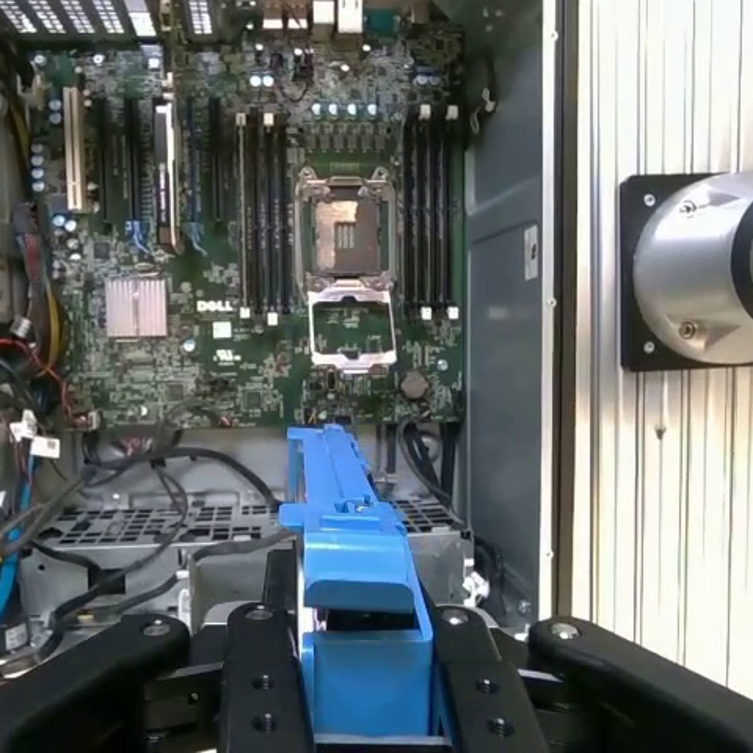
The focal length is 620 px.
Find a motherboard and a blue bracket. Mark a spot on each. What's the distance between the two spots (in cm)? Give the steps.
Motherboard: pixel (248, 196), depth ≈ 45.5 cm
Blue bracket: pixel (367, 678), depth ≈ 9.5 cm
Gap in the image plane ≈ 18.7 cm
Depth gap = 45.5 − 9.5 = 36.0 cm
Total distance = √(gap in the image plane² + depth gap²) = √(18.7² + 36.0²) = 40.6 cm
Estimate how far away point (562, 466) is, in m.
0.335
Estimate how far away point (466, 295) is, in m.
0.468
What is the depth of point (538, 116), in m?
0.330
